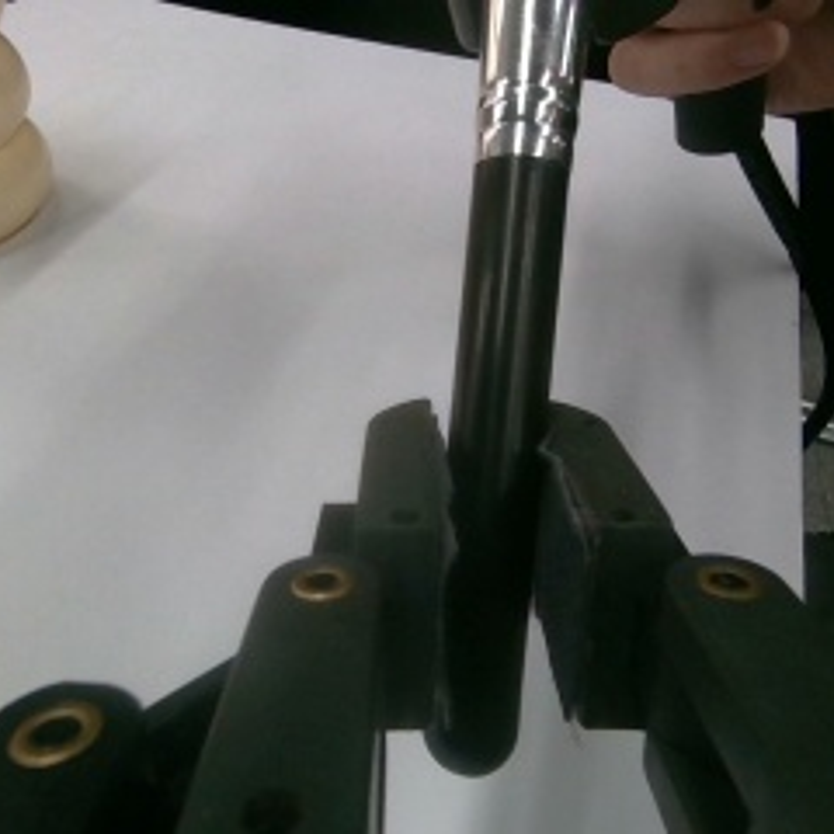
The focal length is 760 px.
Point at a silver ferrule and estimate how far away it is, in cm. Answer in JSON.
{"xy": [536, 130], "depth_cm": 9.0}
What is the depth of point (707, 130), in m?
0.210
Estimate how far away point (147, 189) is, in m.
0.331
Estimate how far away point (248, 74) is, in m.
0.433
